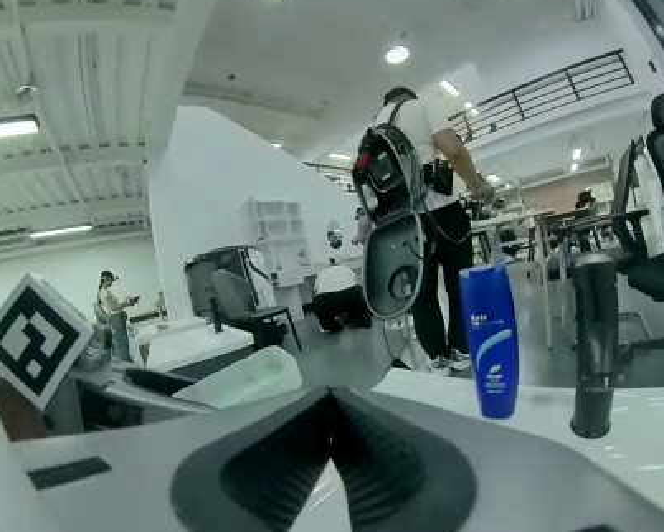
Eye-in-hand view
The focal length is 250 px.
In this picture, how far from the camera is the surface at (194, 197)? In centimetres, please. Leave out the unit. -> 271
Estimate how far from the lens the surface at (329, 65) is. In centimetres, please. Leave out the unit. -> 436
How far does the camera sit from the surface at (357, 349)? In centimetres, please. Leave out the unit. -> 192
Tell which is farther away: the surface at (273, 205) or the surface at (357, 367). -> surface at (273, 205)
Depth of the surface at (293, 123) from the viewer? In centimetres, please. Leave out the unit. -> 540
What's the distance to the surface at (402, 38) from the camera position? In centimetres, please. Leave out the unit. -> 380
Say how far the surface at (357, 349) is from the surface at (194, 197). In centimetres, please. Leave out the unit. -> 250
